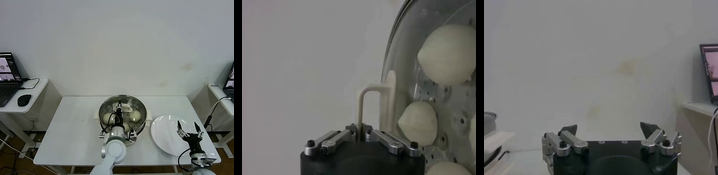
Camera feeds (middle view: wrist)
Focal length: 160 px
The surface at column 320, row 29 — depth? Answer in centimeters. 49.0
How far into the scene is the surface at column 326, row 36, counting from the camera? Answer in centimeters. 49.3
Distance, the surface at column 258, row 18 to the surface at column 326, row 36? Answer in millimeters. 215
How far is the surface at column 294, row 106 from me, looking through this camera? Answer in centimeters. 49.3
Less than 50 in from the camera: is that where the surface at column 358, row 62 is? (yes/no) yes
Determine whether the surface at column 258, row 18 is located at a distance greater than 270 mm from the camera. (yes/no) yes
